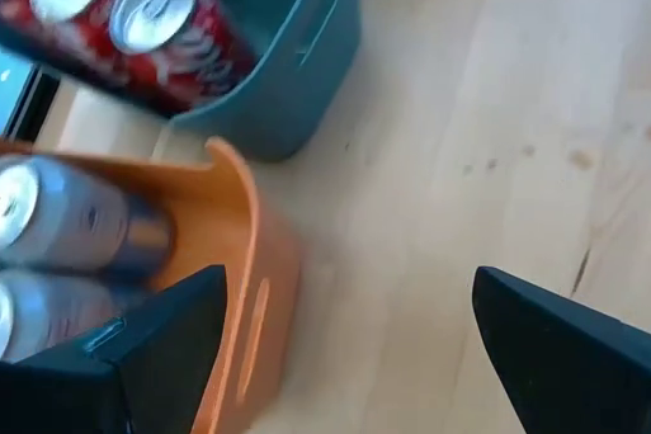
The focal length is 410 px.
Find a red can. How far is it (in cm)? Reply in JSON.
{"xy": [189, 53], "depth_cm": 23.9}
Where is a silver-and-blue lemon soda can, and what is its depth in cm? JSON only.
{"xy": [51, 218], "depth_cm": 22.7}
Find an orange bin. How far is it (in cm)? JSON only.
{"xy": [235, 235], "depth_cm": 31.5}
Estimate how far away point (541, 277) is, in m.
0.250
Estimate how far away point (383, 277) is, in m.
0.278
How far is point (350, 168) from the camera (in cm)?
30.3
